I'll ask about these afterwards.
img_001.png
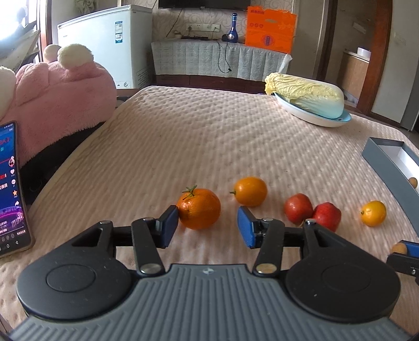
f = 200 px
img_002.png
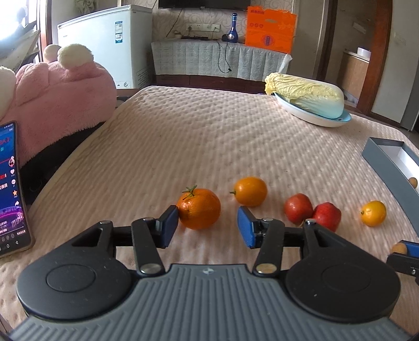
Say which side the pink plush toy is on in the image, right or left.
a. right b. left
b

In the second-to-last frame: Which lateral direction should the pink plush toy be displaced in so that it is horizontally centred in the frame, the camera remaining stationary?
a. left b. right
b

